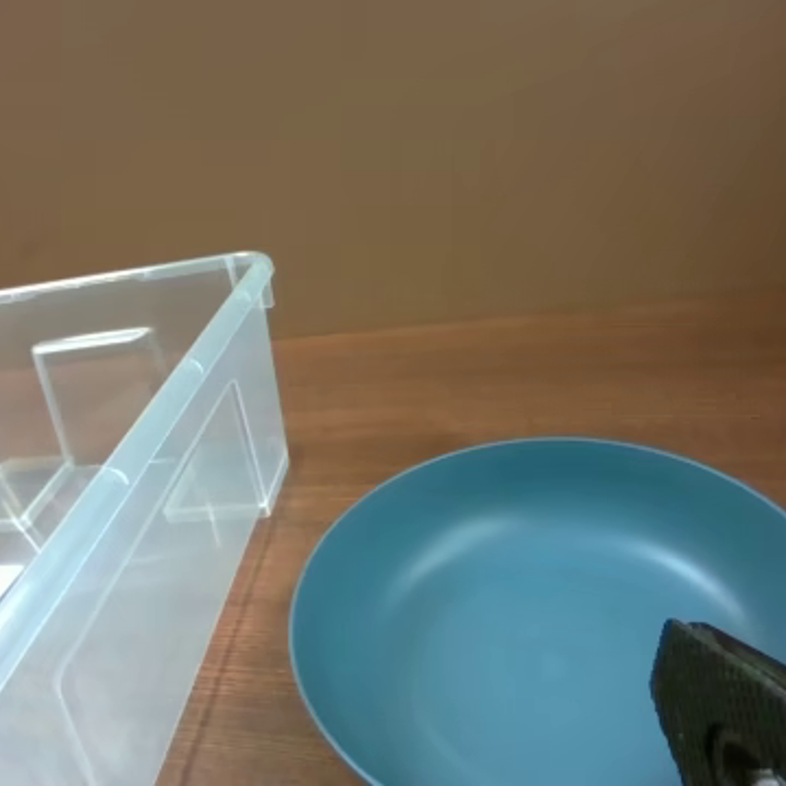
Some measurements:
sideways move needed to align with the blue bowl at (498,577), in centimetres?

Looks like 7.8 cm to the right.

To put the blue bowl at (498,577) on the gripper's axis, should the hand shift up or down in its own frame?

Move the gripper down.

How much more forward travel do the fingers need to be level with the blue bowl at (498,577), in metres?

I'd say 0.203 m.

